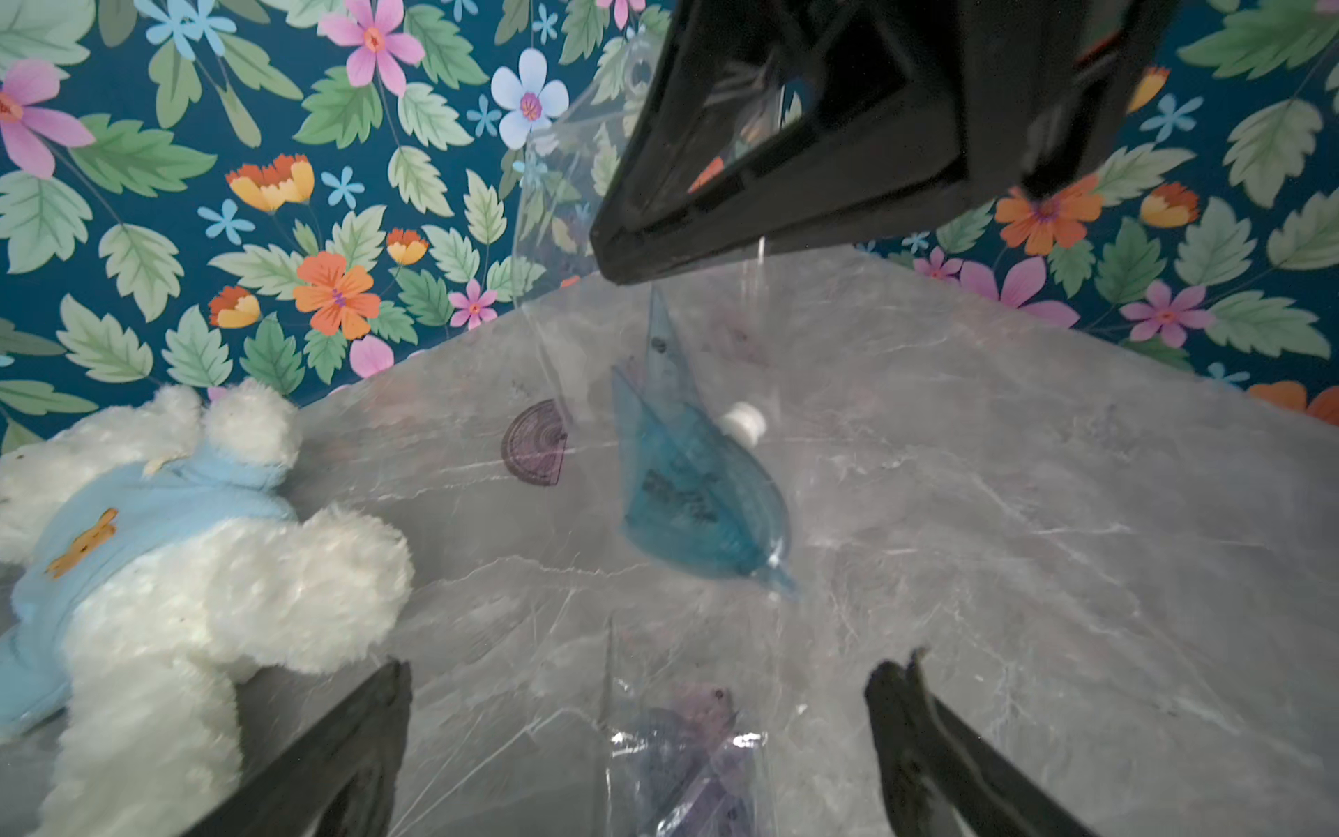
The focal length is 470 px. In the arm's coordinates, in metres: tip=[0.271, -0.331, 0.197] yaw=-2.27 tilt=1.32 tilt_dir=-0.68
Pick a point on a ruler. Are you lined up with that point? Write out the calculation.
Ruler: pixel (685, 762)
Going straight down, the gripper lands: below the image
Gap right in the image: about 0.006 m
Gap up in the image: about 0.035 m
Image right, in the arm's axes = (cos(yaw), sin(yaw)) = (cos(-2.27), sin(-2.27)) = (-0.644, -0.765)
Image up, in the arm's axes = (-sin(yaw), cos(yaw)) = (0.765, -0.644)
Move = gap right * image right + gap up * image up = 0.006 * (-0.644, -0.765) + 0.035 * (0.765, -0.644) = (0.023, -0.027) m
Goal = tip + move = (0.271, -0.331) + (0.023, -0.027) = (0.294, -0.358) m
Distance to move = sqrt(0.023^2 + (-0.027)^2) = 0.035 m
Lined up (within 0.02 m)? 0.035 >= 0.02, so no
